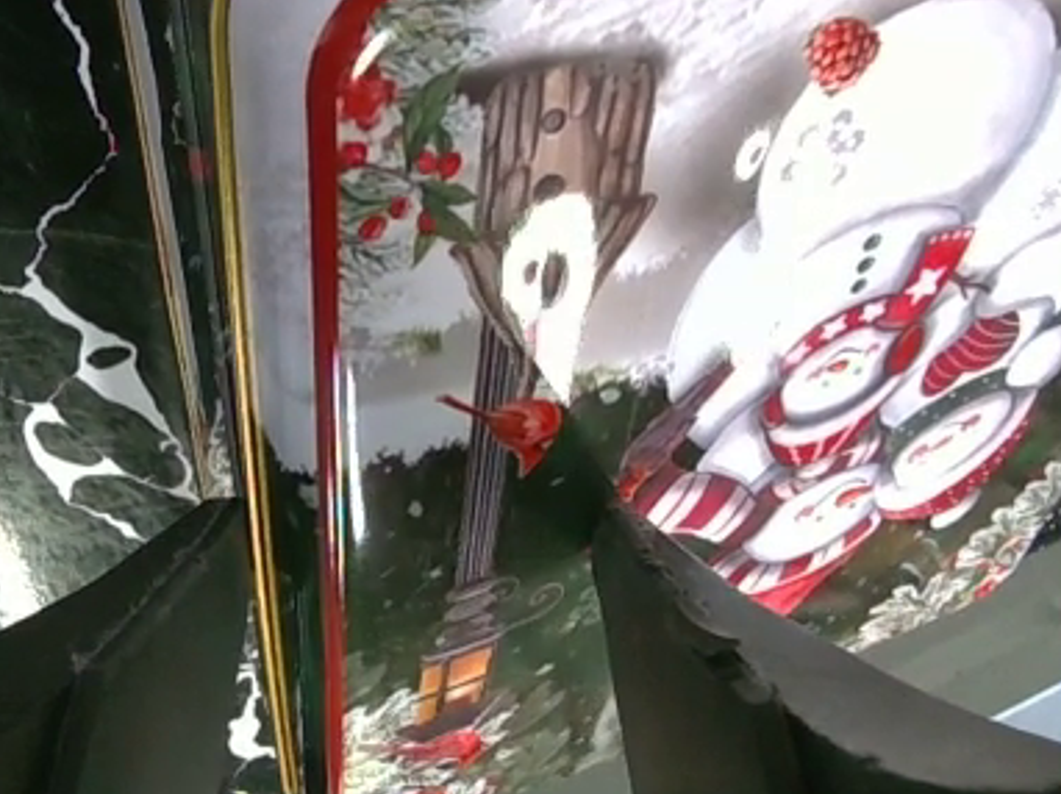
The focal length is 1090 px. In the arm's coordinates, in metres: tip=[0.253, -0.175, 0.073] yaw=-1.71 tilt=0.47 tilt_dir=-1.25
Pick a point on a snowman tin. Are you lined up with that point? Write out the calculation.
Snowman tin: at (754, 140)
Spot straight below the gripper: (426, 525)
Error right in the image ≈ 0.032 m
Error up in the image ≈ 0.057 m
Image right, in the arm's axes = (cos(yaw), sin(yaw)) = (cos(-1.71), sin(-1.71)) = (-0.139, -0.990)
Image up, in the arm's axes = (-sin(yaw), cos(yaw)) = (0.990, -0.139)
Move = error right · image right + error up · image up = 0.032 · (-0.139, -0.990) + 0.057 · (0.990, -0.139) = (0.052, -0.040) m
Goal = tip + move = (0.253, -0.175) + (0.052, -0.040) = (0.305, -0.215) m
Distance to move = √(0.052² + (-0.040)²) = 0.066 m
Lined up (within 0.02 m)? 0.066 ≥ 0.02, so no
